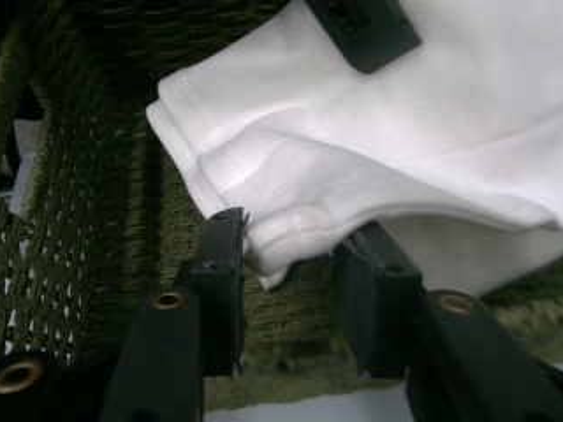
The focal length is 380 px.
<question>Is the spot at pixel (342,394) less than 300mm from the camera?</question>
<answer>yes</answer>
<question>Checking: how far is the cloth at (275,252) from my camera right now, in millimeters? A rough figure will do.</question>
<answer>95mm</answer>
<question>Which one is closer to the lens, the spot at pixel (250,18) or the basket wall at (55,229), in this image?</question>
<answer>the basket wall at (55,229)</answer>
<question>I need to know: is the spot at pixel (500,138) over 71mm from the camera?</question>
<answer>yes</answer>
